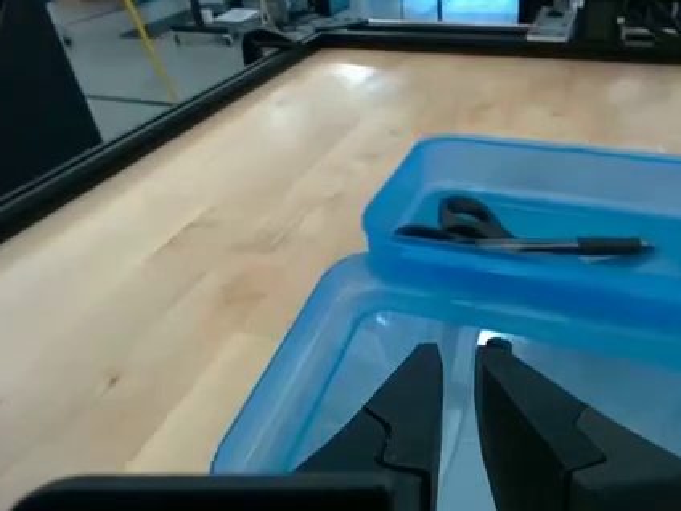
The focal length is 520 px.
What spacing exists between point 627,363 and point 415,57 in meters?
0.563

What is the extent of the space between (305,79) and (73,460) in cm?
52.3

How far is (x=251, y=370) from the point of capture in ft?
0.866

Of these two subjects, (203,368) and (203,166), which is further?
(203,166)

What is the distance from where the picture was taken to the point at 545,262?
0.250 m

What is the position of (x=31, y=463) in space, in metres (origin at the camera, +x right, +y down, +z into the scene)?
(-0.131, 0.089, 0.236)

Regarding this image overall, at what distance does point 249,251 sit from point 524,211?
0.189 m

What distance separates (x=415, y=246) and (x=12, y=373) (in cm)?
21.6

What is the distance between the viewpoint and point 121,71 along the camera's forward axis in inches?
155.67

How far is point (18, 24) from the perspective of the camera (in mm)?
2200

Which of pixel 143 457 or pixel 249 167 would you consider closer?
pixel 143 457

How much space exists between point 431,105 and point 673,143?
235mm

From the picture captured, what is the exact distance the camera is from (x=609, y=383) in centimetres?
22.3

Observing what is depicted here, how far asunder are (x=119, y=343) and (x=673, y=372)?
0.917 ft

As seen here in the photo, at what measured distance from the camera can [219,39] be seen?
444.5cm

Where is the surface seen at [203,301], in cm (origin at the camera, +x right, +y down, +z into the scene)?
(-7.9, 2.7, 31.4)

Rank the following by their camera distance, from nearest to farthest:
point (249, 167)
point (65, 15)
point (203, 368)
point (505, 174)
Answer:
point (203, 368), point (505, 174), point (249, 167), point (65, 15)

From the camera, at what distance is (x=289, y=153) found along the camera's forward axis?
0.473m

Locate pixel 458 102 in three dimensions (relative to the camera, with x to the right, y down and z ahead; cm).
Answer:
(12.4, -16.0, 53.6)

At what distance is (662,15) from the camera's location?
2.031ft

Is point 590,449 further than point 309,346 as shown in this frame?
No

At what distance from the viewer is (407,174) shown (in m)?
0.355

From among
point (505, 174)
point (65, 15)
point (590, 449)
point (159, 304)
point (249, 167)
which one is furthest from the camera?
point (65, 15)
